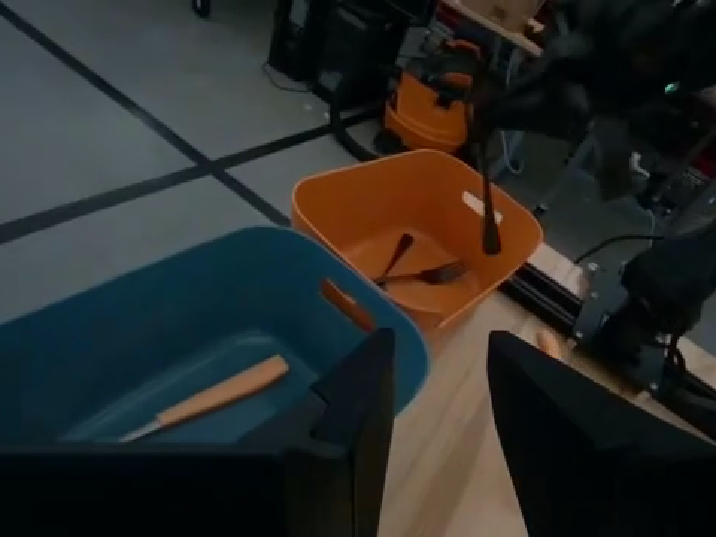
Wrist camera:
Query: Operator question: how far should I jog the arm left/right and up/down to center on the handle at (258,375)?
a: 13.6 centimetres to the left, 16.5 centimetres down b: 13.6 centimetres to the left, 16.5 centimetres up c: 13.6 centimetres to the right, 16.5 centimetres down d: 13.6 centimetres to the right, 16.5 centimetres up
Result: a: 13.6 centimetres to the left, 16.5 centimetres down
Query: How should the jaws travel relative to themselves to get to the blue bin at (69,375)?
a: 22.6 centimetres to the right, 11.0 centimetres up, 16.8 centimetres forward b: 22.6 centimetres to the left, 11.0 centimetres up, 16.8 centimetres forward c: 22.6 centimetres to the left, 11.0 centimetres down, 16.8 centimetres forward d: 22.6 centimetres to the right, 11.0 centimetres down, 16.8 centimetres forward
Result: c: 22.6 centimetres to the left, 11.0 centimetres down, 16.8 centimetres forward
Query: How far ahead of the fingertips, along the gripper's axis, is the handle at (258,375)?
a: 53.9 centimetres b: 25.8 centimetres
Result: b: 25.8 centimetres
